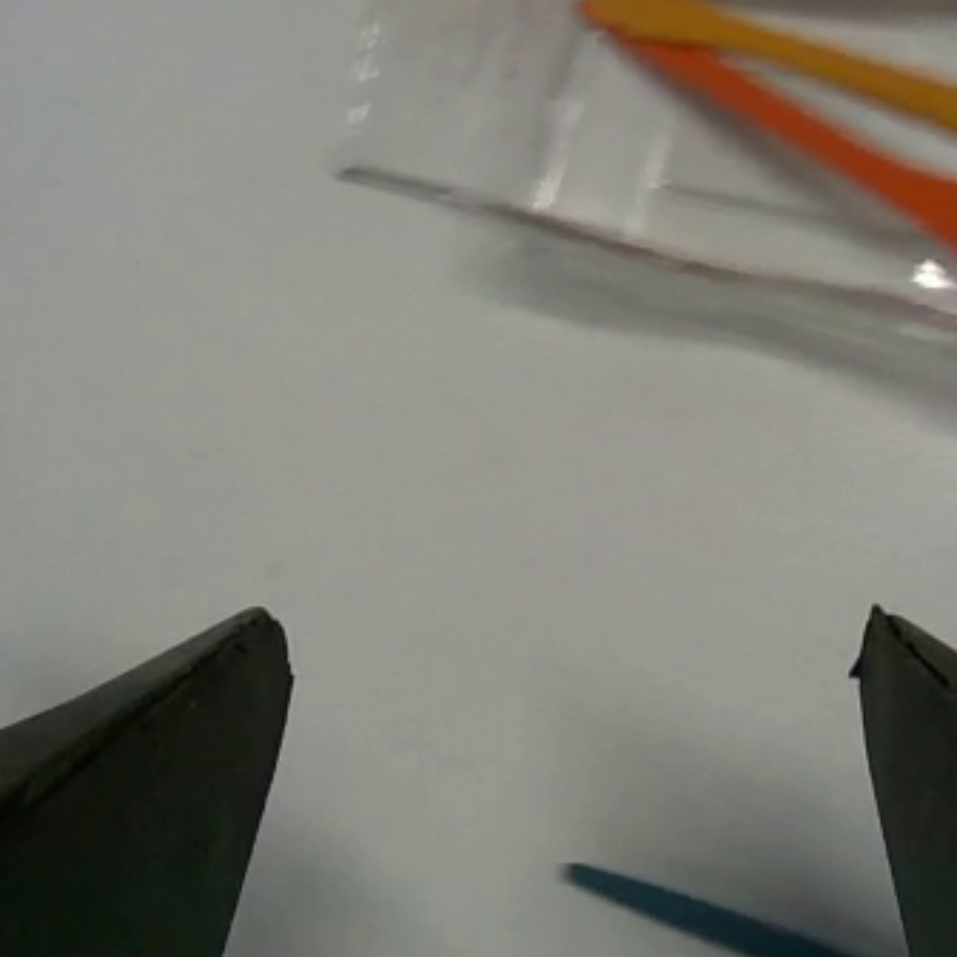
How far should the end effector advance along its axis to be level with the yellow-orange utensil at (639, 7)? 0.165 m.
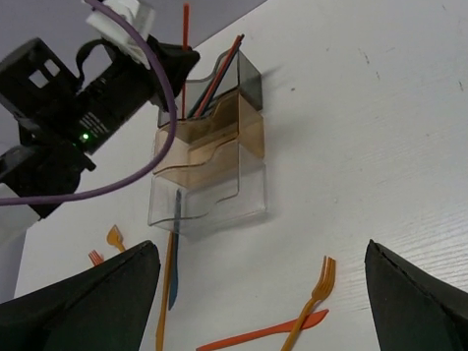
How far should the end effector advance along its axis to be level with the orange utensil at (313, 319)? 0.092 m.
